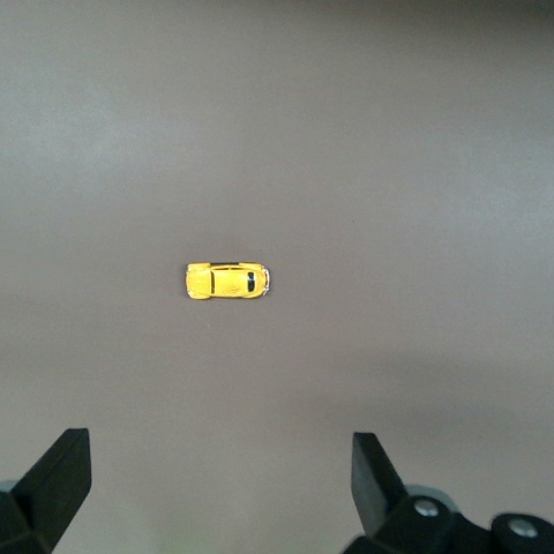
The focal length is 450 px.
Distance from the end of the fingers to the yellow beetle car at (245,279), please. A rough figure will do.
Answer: about 0.41 meters
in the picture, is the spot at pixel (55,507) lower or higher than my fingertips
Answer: lower
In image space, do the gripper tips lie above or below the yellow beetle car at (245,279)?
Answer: below
